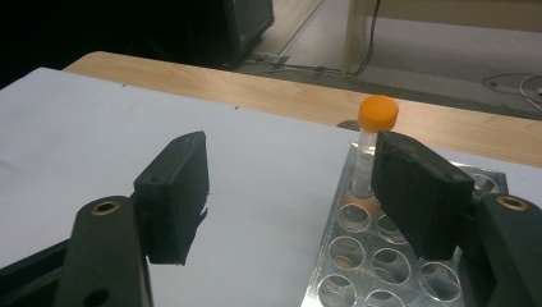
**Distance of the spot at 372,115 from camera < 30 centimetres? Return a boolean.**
True

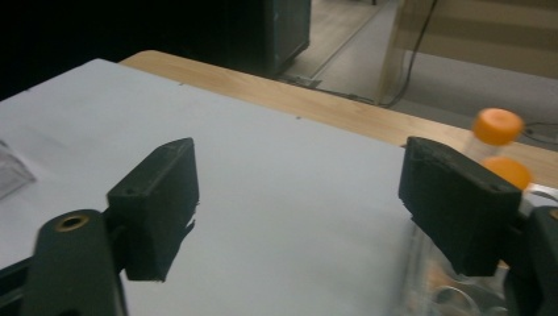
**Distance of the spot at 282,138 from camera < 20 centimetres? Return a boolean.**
False

